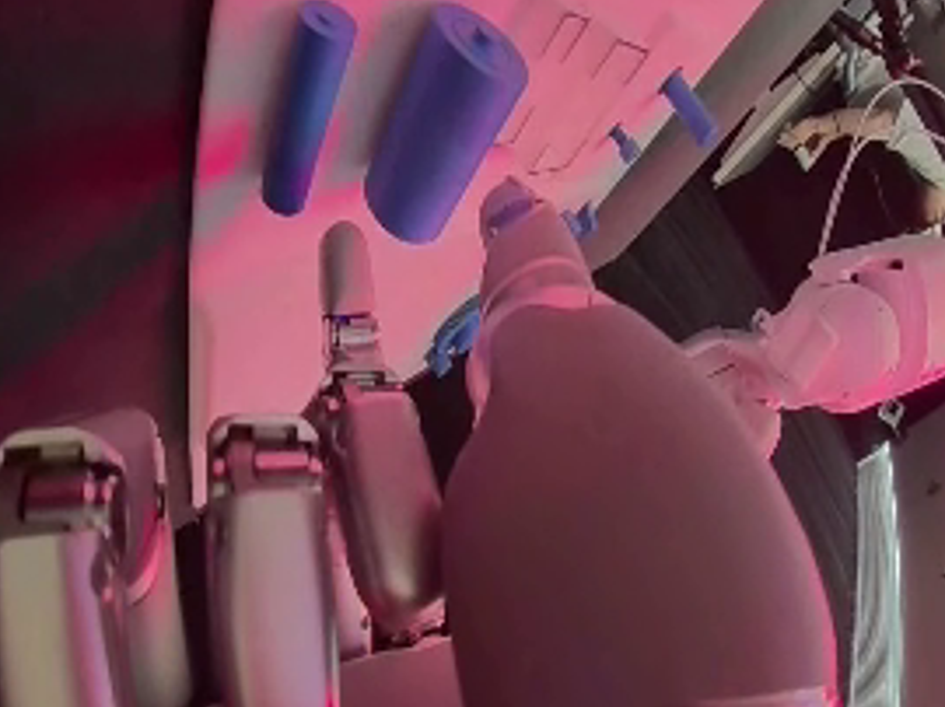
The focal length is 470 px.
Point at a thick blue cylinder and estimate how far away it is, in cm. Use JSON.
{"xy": [460, 82], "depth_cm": 11.6}
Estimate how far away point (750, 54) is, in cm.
37.0
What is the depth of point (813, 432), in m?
2.178
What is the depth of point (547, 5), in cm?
14.0
